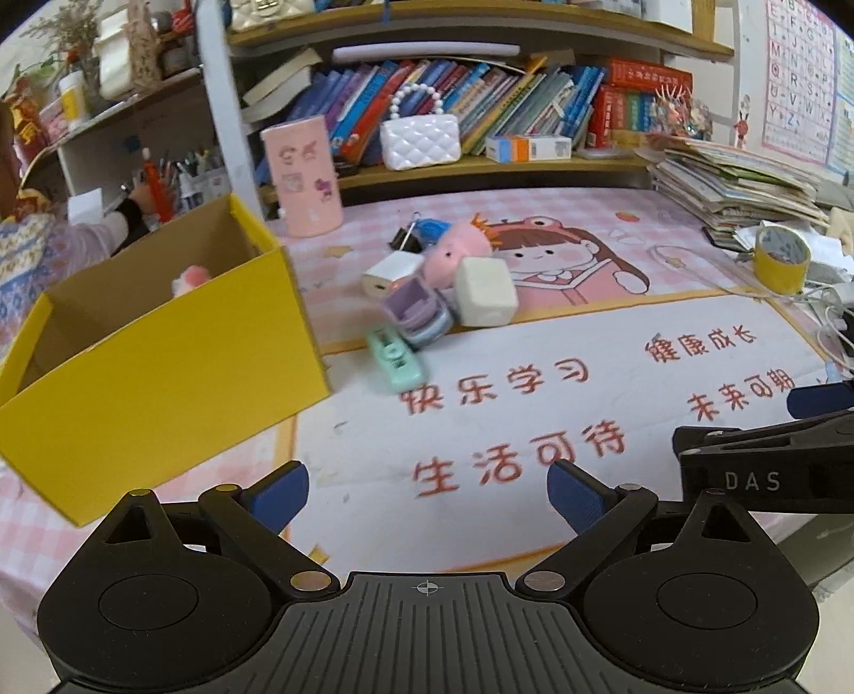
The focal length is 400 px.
(1) Give me the range from the camera to the pink plush at pixel (458, 247). [mm] Use a full sentence.
Solution: The distance from the camera to the pink plush at pixel (458, 247) comes out to 343 mm.
(2) What's the actual width across the mint clip at pixel (395, 354), in mm? Use a full sentence.
Solution: For the mint clip at pixel (395, 354), the width is 27 mm.
(3) Need the closer of the open yellow box at pixel (159, 341) and the mint clip at pixel (395, 354) to the camera. Use a full sentence.
Solution: For the open yellow box at pixel (159, 341) versus the mint clip at pixel (395, 354), closer to the camera is the open yellow box.
(4) In this picture, how far from the camera is the lilac case at pixel (408, 301), in mm? Use a full sentence.
Solution: The depth of the lilac case at pixel (408, 301) is 287 mm.
(5) What's the grasp width for the cream cube at pixel (485, 291), in mm? Use a full sentence.
Solution: A gripper closing on the cream cube at pixel (485, 291) needs an opening of about 49 mm.
